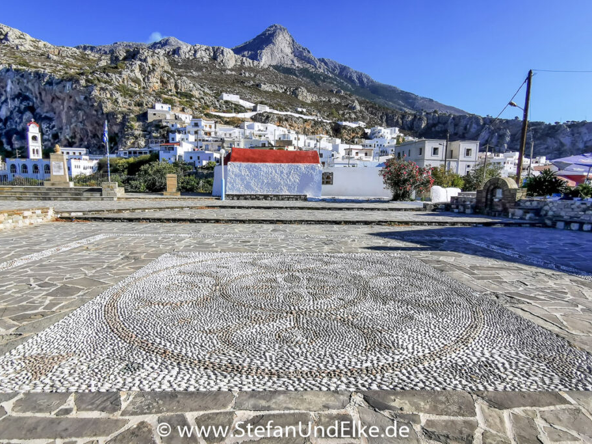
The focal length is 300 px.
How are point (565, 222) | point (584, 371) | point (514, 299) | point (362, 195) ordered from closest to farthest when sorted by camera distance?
point (584, 371) < point (514, 299) < point (565, 222) < point (362, 195)

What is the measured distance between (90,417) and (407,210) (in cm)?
1452

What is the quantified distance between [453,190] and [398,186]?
430 centimetres

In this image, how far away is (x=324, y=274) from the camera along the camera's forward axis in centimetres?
402

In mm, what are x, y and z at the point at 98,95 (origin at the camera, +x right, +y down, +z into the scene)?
(-43157, -27657, 64029)

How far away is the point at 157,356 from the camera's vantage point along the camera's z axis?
2.03 m

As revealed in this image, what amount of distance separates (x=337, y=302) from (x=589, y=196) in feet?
51.8

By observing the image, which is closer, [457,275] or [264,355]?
[264,355]

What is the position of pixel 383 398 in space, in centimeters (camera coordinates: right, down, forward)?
(49, 100, 172)

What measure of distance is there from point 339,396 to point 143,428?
104 cm

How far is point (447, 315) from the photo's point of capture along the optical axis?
2841 mm

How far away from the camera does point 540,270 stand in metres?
4.53

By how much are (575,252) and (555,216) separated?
6.06m

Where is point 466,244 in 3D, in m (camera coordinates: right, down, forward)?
(3.65, 0.47, 6.63)

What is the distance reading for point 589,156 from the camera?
18.4 m

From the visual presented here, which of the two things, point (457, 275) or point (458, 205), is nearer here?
point (457, 275)

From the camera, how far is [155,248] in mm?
5491

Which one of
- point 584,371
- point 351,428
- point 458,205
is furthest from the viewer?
point 458,205

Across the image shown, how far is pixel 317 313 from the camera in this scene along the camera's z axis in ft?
9.20

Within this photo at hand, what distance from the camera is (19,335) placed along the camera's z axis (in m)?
2.27

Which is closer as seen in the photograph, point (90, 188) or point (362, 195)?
point (90, 188)

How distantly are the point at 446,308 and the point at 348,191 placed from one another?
21.6 m

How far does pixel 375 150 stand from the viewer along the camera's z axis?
72.5 metres
